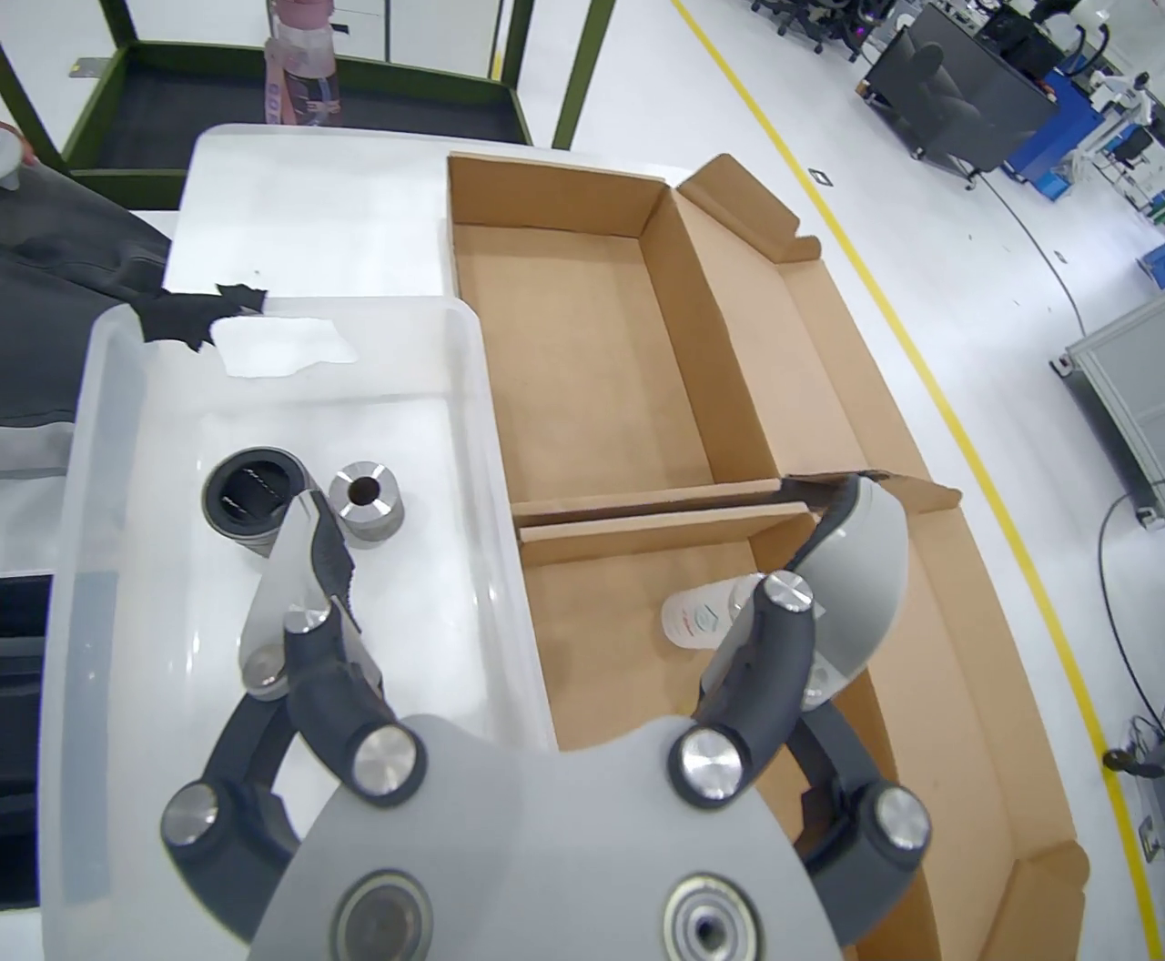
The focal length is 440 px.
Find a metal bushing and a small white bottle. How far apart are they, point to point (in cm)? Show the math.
Metal bushing: pixel (248, 491), depth: about 24.7 cm
Small white bottle: pixel (697, 619), depth: about 27.0 cm
Offset in the image plane: about 27.8 cm
Depth offset = 27.0 - 24.7 = 2.3 cm
Straight-line distance = sqrt(offset in the image plane^2 + depth offset^2) = sqrt(27.8^2 + 2.3^2) = 27.9 cm
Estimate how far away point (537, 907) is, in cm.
4.5
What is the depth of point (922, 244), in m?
2.037
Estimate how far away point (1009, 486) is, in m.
1.479
